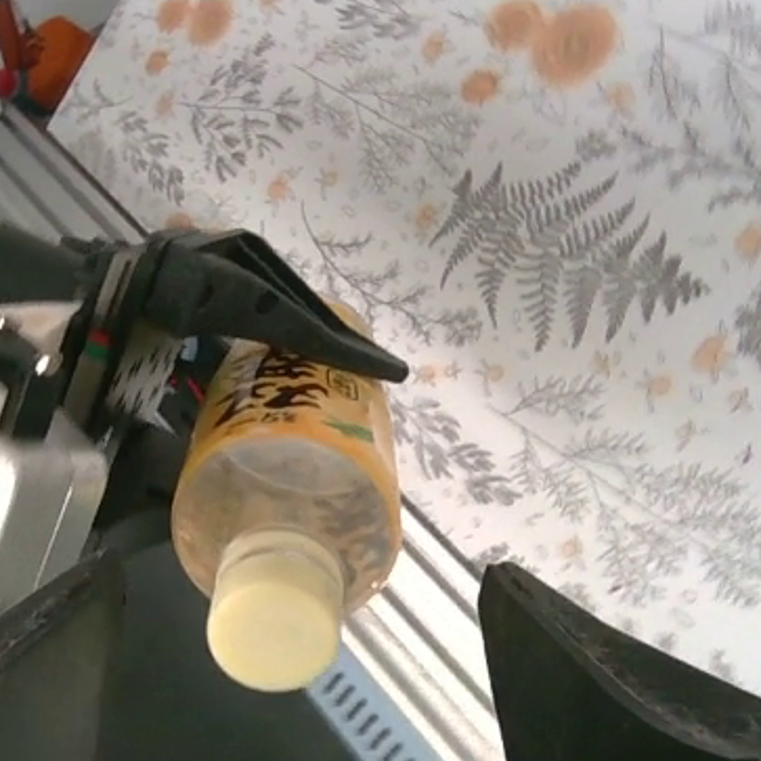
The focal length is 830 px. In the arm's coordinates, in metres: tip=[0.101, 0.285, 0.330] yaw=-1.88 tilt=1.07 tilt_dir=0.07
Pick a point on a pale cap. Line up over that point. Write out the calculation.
Pale cap: at (269, 621)
Going straight down, the gripper lands at: (666, 552)
Offset right in the image ≈ -0.024 m
Offset up in the image ≈ -0.012 m
Image right, in the arm's axes = (cos(yaw), sin(yaw)) = (cos(-1.88), sin(-1.88)) = (-0.304, -0.953)
Image up, in the arm's axes = (-sin(yaw), cos(yaw)) = (0.953, -0.304)
Move = offset right × image right + offset up × image up = -0.024 × (-0.304, -0.953) + (-0.012) × (0.953, -0.304) = (-0.004, 0.027) m
Target = tip + move = (0.101, 0.285) + (-0.004, 0.027) = (0.097, 0.312) m
Distance to move = √((-0.004)² + 0.027²) = 0.027 m
Lined up to begin with (within 0.02 m)? 0.027 ≥ 0.02, so no
